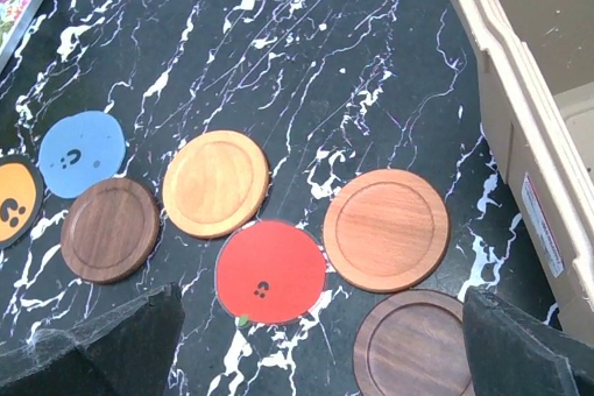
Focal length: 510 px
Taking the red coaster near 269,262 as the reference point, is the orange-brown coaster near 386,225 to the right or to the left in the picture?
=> right
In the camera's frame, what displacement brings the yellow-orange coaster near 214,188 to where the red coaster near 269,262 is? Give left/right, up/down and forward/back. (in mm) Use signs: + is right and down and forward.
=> [47, 57, -24]
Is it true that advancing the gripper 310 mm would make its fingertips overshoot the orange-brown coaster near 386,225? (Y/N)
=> Y
